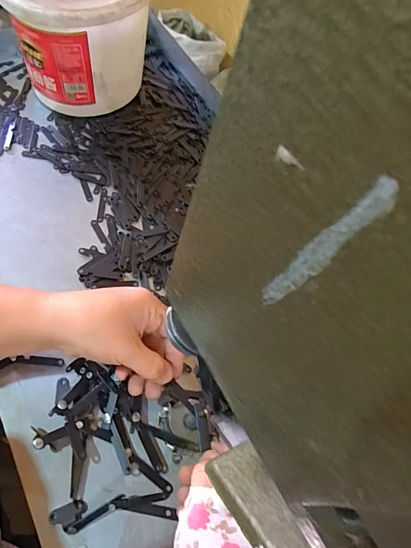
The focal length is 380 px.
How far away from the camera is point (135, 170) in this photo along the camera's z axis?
480 mm

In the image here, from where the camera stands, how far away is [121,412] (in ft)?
1.10

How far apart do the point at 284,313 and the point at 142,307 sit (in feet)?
0.74

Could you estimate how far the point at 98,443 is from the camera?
0.32 m

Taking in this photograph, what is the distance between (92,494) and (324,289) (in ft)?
1.04

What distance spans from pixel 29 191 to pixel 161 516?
37.7 cm

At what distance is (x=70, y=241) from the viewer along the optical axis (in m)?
0.41

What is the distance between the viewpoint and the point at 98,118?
0.52m

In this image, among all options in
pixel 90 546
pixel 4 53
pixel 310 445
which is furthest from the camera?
pixel 4 53

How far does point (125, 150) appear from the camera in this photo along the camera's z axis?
0.49 metres

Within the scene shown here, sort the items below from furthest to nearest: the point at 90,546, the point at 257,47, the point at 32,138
the point at 32,138
the point at 90,546
the point at 257,47

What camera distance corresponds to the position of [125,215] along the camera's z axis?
44.6cm

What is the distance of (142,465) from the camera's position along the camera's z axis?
32.0 centimetres

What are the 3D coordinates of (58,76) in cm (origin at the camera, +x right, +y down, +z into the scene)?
(-19.0, -24.9, 45.7)

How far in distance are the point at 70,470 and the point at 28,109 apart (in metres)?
0.47

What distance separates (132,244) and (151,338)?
5.71 inches

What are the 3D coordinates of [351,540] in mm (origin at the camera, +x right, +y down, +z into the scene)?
(38, 74, 113)

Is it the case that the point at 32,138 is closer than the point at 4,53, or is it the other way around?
the point at 32,138

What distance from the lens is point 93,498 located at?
0.988ft

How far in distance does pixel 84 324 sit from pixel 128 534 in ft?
0.59

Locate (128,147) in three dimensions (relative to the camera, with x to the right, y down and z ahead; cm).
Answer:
(-10.7, -16.8, 49.6)

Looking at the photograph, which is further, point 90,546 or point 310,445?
point 90,546
